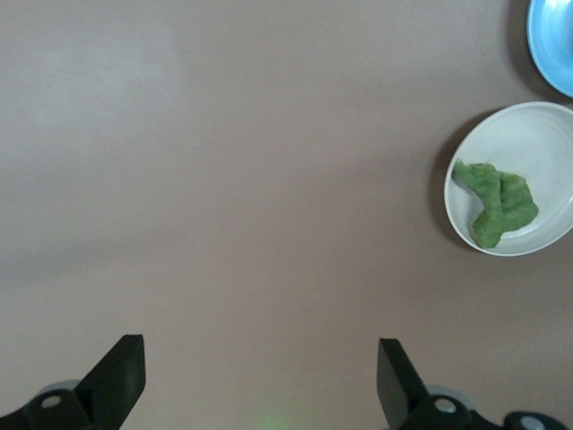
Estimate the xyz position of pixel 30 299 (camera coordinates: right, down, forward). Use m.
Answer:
(-0.351, 0.116, 0.540)

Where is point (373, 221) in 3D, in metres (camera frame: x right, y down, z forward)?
(0.116, 0.009, 0.525)

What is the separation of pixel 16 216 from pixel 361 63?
1.537ft

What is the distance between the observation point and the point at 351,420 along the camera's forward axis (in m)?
0.636

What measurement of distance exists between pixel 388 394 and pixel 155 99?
42.5 centimetres

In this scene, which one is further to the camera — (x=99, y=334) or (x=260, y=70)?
(x=99, y=334)

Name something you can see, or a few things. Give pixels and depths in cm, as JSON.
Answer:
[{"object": "lettuce", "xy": [496, 202], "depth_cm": 49.0}, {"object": "blue plate", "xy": [561, 30], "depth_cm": 44.7}, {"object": "beige plate", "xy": [561, 142], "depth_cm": 49.3}]

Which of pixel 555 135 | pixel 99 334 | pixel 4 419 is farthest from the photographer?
pixel 99 334

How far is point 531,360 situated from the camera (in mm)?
613

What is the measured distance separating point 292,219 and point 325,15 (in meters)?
0.246

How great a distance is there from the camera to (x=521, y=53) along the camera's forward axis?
0.464 meters

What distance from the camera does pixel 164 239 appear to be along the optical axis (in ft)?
1.705

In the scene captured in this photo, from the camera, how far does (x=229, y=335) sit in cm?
57.3

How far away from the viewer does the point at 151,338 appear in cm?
56.9

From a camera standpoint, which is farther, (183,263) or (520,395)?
(520,395)

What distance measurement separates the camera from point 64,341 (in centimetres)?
56.4

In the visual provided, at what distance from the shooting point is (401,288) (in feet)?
1.839

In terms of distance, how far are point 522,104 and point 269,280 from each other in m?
0.380
